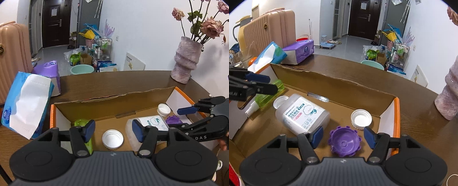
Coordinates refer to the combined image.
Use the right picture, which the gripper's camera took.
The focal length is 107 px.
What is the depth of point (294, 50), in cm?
31.3
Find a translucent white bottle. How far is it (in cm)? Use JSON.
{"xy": [303, 113], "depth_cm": 16.4}
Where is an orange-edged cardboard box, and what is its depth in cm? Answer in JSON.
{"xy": [397, 114], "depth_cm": 14.7}
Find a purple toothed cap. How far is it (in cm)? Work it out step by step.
Pixel: (344, 141)
Edges: (328, 141), (361, 141)
Apparent span = 361 - 328 = 33 px
Actual span ≈ 5.3 cm
Depth = focal length * actual span / apparent span = 107 * 5.3 / 33 = 17.2 cm
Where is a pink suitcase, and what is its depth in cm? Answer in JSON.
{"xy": [269, 28], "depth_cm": 25.1}
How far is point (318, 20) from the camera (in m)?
1.914
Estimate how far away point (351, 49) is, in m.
2.686
